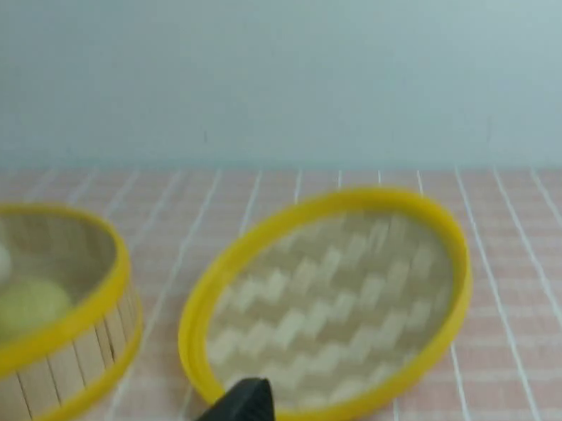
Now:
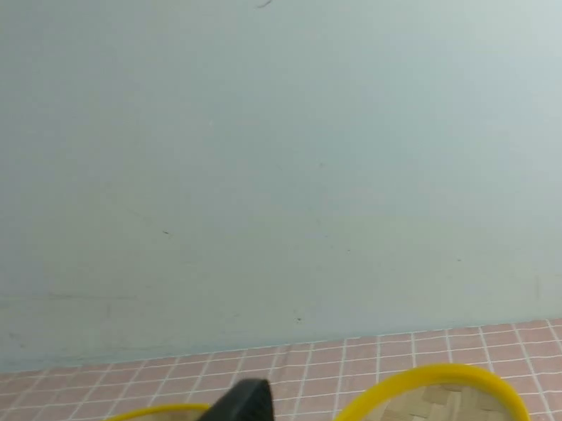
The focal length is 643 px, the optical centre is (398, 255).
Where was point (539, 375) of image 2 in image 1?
[478, 223]
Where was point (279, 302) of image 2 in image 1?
[182, 114]
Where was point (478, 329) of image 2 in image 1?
[415, 172]
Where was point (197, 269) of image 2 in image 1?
[78, 58]
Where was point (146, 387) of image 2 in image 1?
[9, 196]
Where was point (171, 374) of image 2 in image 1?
[42, 184]
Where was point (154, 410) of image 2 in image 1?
[3, 210]
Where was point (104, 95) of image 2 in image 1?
out of view
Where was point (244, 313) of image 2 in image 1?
[138, 122]
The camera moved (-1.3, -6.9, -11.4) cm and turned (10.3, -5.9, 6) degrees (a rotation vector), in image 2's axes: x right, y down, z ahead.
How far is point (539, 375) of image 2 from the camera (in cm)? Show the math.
Match in image 1: (478, 223)
Lens distortion: small
Without the rotation = (478, 223) rotated by (-10.3, 5.9, -6) degrees = (549, 327)
Parallax in y = 327 − 375 = -48 px
Pixels from centre = 327 − 255 = 72 px
Depth = (focal length × move down − pixels from centre × move ahead) / parallax = (643 × (-6.9) − 72 × (-11.4)) / (-48) = (-4436.7 − (-820.8)) / (-48) = -3615.9 / (-48) = 75.3 cm
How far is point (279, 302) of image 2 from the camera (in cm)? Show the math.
Match in image 1: (182, 114)
Lens distortion: small
Without the rotation = (182, 114) rotated by (-10.3, 5.9, -6) degrees = (250, 253)
Parallax in y = 253 − 302 = -49 px
Pixels from centre = 253 − 255 = -2 px
Depth = (focal length × move down − pixels from centre × move ahead) / parallax = (643 × (-6.9) − (-2) × (-11.4)) / (-49) = (-4436.7 − 22.8) / (-49) = -4459.5 / (-49) = 91.0 cm
